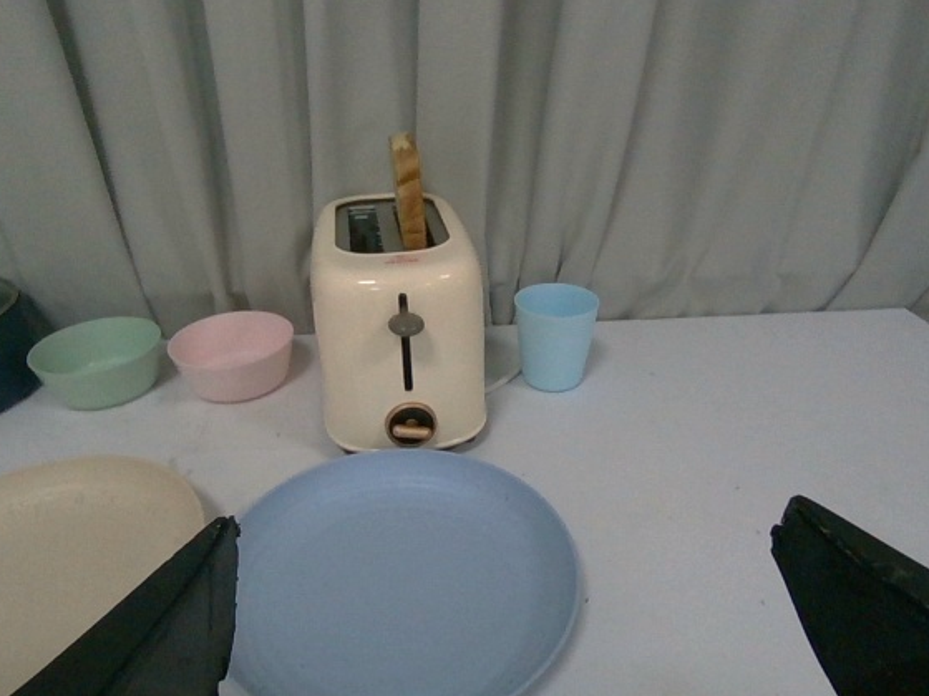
tool tip to the blue plate @ [402, 595], distance please
[m] Round it. Number only.
0.33

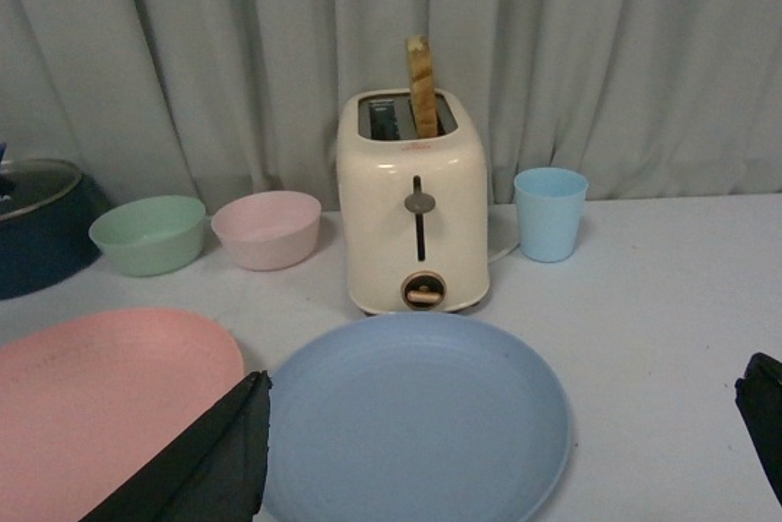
tool tip to the blue plate @ [406, 433], distance please
[m] Round it. Number only.
0.34

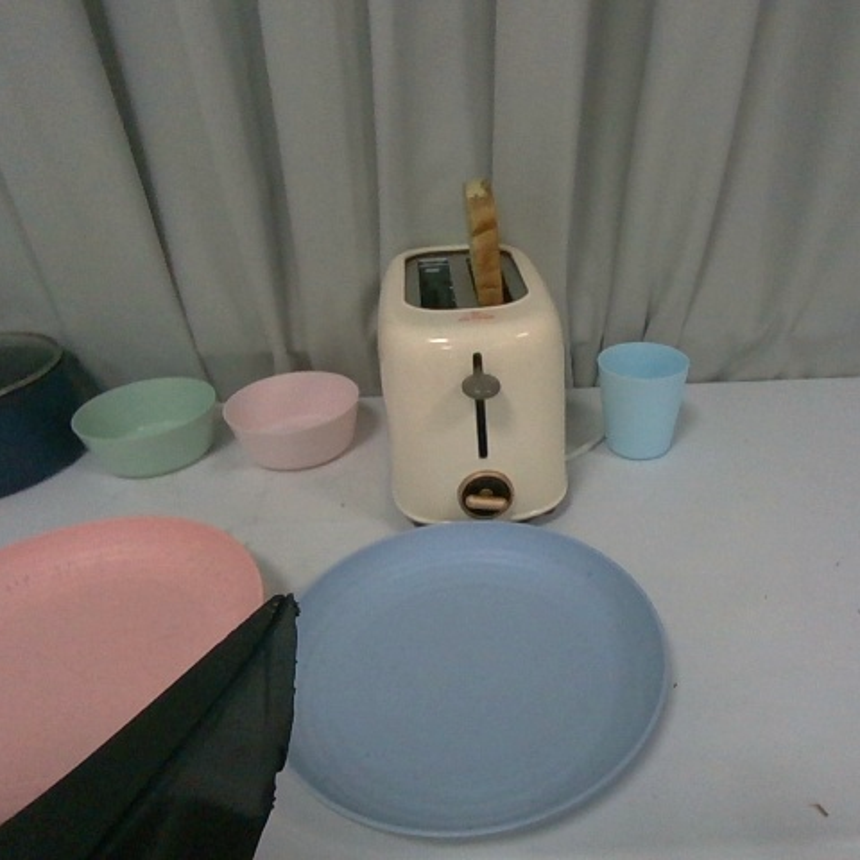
tool tip to the blue plate @ [475, 672], distance please
[m] Round it. Number only.
0.33

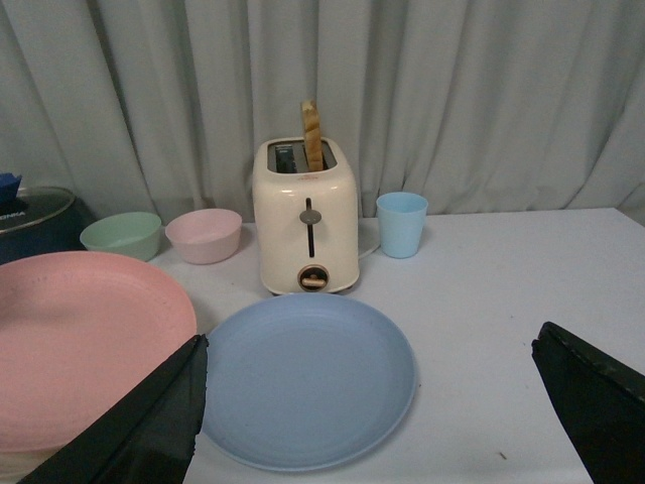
tool tip to the blue plate @ [307, 378], distance please
[m] Round it. Number only.
0.33

